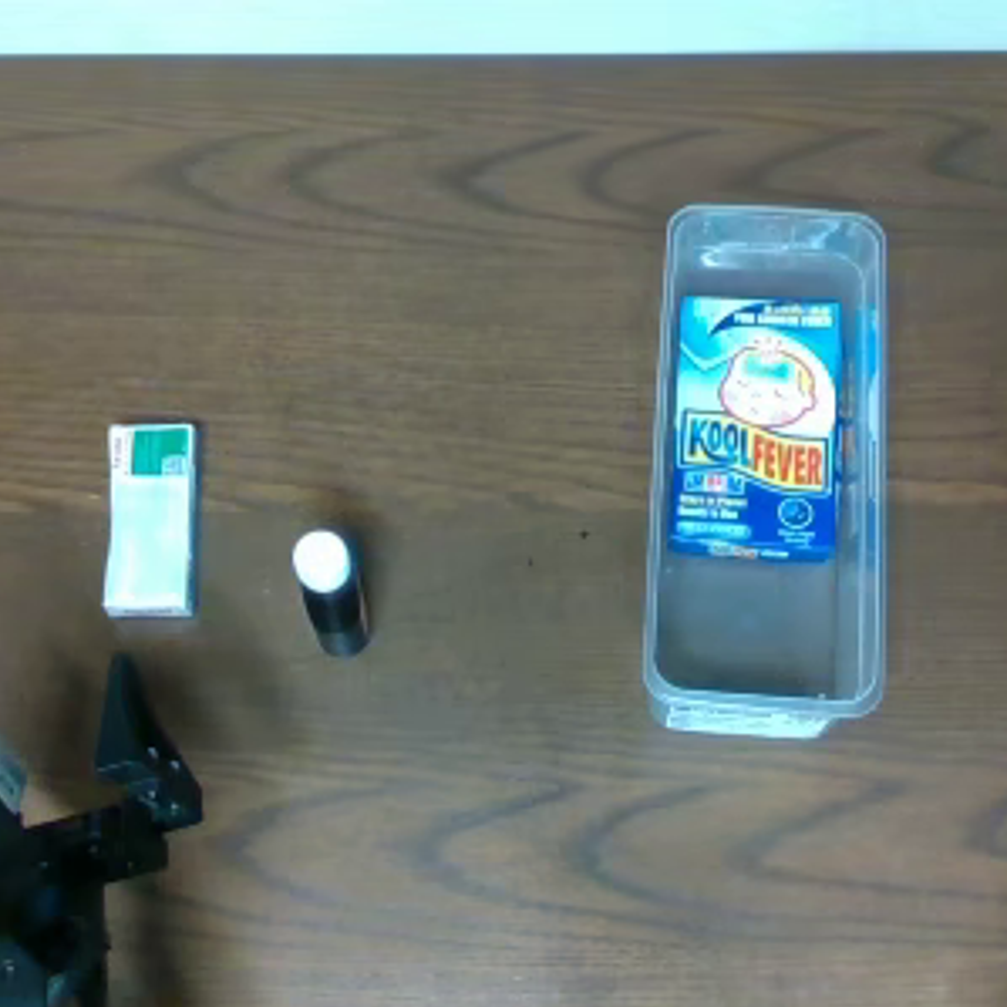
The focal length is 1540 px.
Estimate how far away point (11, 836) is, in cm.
69.5
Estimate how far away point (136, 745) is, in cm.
69.3
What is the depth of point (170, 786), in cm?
70.9
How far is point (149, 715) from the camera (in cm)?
74.5
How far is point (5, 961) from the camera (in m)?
0.597
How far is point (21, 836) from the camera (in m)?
0.687
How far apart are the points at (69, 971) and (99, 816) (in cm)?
6.8
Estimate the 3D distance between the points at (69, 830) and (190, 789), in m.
0.067
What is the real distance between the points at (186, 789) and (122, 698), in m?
0.053
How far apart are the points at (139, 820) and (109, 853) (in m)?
0.027
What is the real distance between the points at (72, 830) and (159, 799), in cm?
4.5
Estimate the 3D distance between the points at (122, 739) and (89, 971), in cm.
10.3
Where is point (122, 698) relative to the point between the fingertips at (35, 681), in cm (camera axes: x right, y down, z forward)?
5.3, 0.6, -3.9
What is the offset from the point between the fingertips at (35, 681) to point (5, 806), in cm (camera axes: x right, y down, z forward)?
0.4, 5.4, -6.0
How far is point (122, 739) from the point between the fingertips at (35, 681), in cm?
8.6
